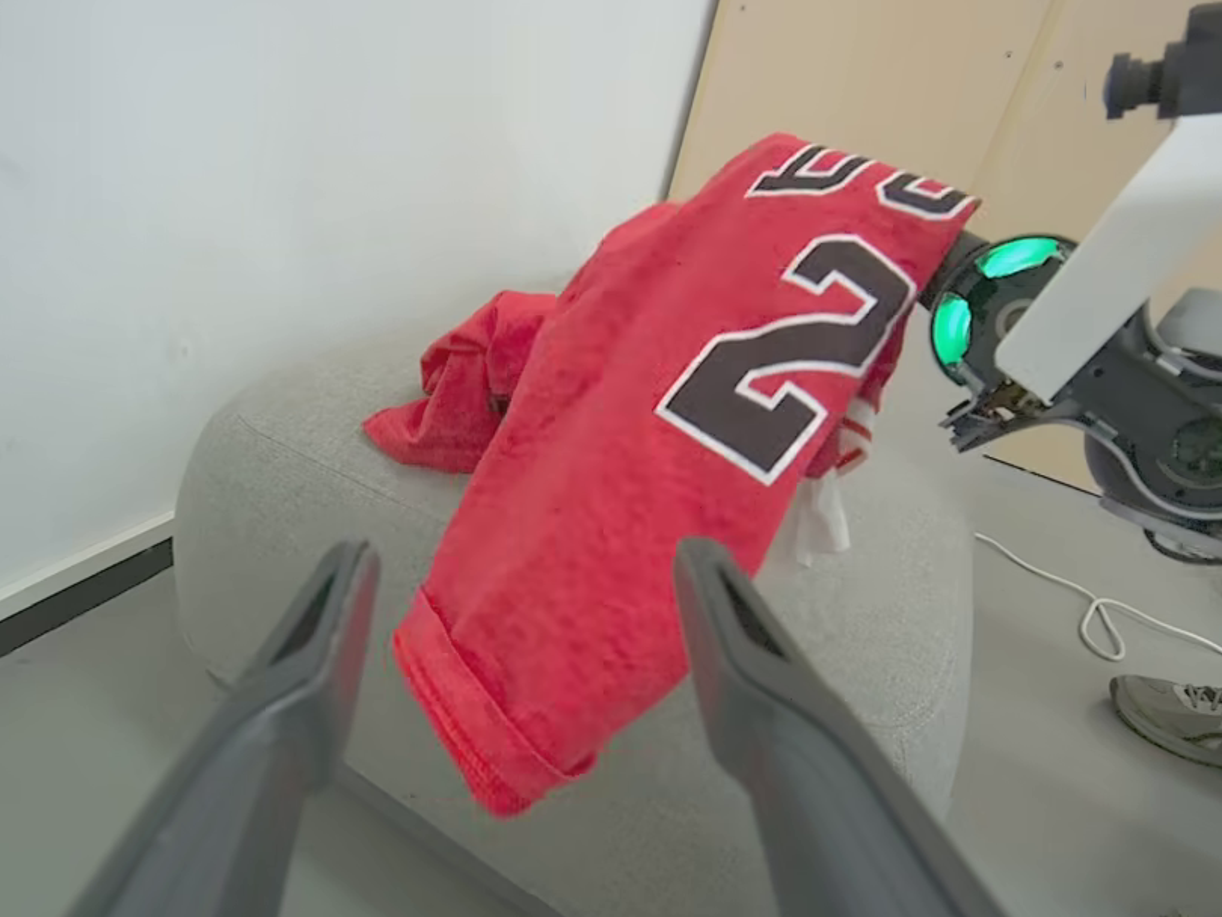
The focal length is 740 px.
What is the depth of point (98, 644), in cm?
73.8
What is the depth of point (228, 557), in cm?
53.4
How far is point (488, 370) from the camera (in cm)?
43.7
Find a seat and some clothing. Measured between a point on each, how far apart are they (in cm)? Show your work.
Seat: pixel (252, 486), depth ≈ 51.0 cm
Clothing: pixel (598, 457), depth ≈ 25.0 cm
Offset across the image ≈ 20.9 cm
Depth offset = 51.0 − 25.0 = 26.0 cm
Total distance = √(offset across the image² + depth offset²) = √(20.9² + 26.0²) = 33.4 cm
